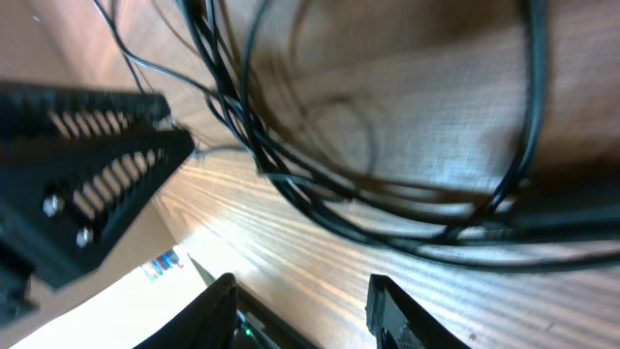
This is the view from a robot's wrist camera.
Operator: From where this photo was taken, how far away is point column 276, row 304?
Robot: I'd estimate 14.8 in.
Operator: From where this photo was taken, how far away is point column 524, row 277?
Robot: I'd estimate 4.1 in.
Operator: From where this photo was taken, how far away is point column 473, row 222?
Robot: I'd estimate 4.3 in.
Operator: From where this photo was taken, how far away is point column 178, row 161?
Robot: I'd estimate 6.0 in.
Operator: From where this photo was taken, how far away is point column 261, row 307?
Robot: I'd estimate 16.8 in.
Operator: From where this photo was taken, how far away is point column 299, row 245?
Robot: I'd estimate 9.2 in.
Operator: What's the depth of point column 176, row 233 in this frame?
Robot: Around 30.0 in.
